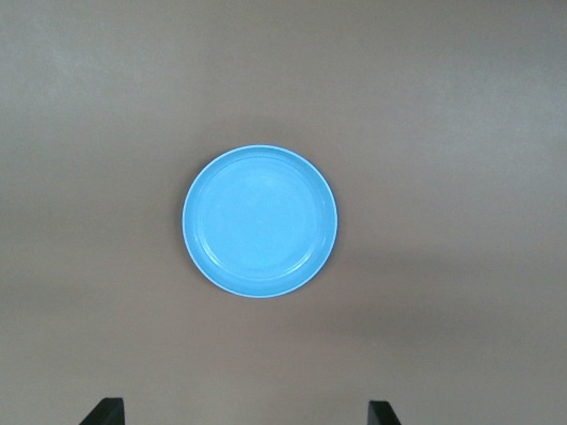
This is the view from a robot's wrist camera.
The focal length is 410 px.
To pick up the light-blue plate, how wide is it across? Roughly is fine. Answer in a sentence. The estimated width of the light-blue plate is 20 cm.
Along the viewing direction, how far away is the light-blue plate? Roughly is fine. Answer in a sentence. The camera's distance to the light-blue plate comes out to 54 cm.
